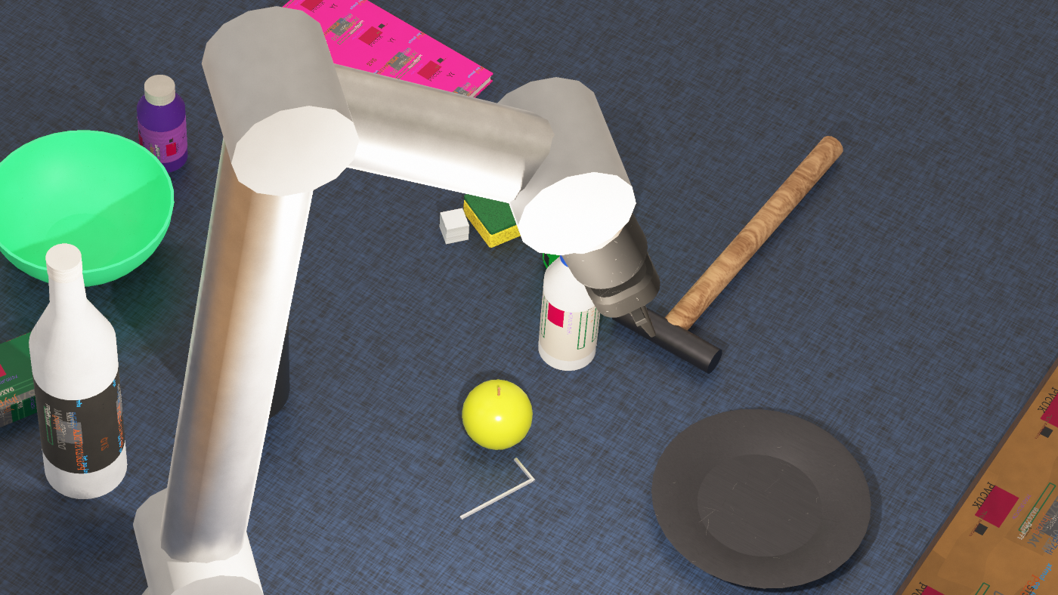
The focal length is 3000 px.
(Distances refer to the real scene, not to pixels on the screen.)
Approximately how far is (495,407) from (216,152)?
46.0 centimetres

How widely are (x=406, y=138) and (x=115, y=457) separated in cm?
67.8

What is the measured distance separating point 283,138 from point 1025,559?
1.937m

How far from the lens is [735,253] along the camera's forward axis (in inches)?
116.24

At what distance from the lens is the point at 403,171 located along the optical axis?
220.2 cm

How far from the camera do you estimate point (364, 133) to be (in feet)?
7.089

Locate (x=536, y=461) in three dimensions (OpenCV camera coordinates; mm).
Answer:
(7, 154, 2811)

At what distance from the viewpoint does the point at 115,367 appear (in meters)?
2.652

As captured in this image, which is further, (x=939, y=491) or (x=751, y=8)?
(x=751, y=8)

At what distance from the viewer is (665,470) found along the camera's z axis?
9.163ft

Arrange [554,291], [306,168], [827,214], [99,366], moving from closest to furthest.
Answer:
[306,168], [99,366], [554,291], [827,214]

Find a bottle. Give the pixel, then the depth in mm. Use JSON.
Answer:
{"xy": [567, 320], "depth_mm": 2823}

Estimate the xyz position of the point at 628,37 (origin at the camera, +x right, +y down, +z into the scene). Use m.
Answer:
(0.105, -0.275, 3.169)

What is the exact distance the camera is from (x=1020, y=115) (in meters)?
3.126

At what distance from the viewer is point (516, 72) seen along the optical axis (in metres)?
3.128

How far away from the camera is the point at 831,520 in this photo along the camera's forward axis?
109.27 inches

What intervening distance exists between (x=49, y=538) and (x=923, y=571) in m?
1.427

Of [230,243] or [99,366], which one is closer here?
[230,243]
